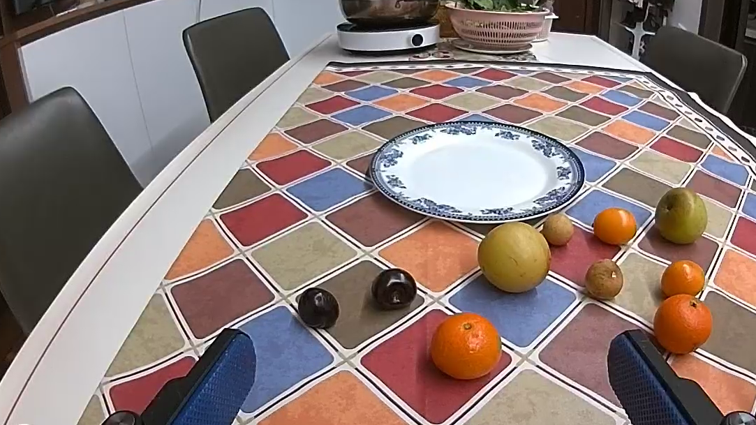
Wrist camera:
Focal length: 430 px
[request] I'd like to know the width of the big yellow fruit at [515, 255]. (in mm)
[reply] roughly 48 mm
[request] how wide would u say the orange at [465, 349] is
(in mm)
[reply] roughly 39 mm
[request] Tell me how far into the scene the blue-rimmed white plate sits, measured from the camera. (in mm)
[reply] roughly 449 mm
